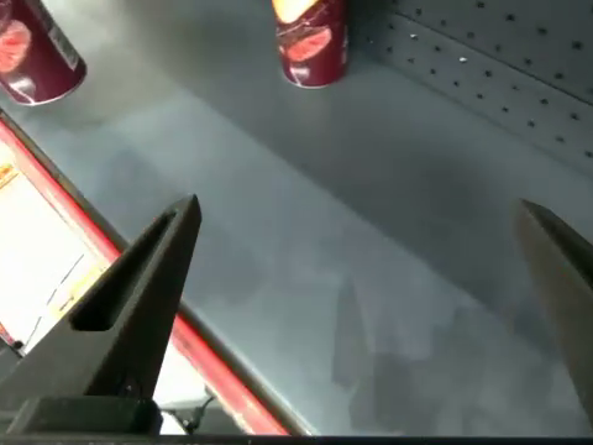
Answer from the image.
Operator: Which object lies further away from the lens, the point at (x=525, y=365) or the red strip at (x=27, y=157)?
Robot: The red strip at (x=27, y=157).
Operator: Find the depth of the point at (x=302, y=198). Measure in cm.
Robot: 34.1 cm.
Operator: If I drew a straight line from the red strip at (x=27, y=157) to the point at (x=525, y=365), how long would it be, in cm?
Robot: 44.9 cm.
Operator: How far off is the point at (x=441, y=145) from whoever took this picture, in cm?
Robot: 35.5 cm.
